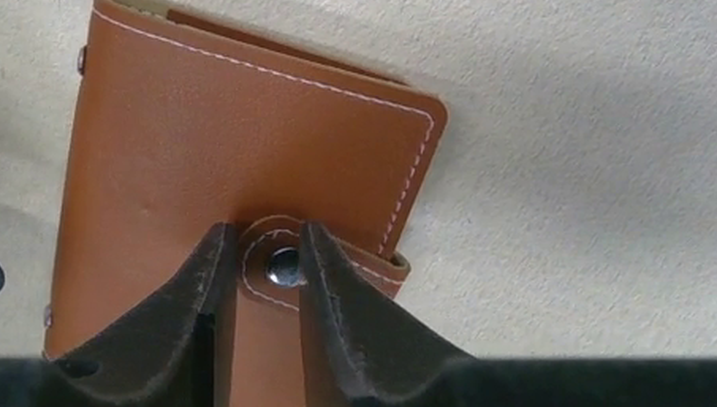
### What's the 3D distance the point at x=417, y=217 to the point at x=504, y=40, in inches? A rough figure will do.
About 2in.

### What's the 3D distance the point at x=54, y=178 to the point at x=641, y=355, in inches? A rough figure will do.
About 6in.

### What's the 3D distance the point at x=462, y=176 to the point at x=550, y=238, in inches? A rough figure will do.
About 1in.

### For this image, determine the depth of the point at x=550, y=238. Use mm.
It's roughly 172mm from the lens.

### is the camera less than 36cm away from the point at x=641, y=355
Yes

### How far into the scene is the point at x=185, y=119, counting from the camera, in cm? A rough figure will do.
The camera is 15cm from the point at x=185, y=119.

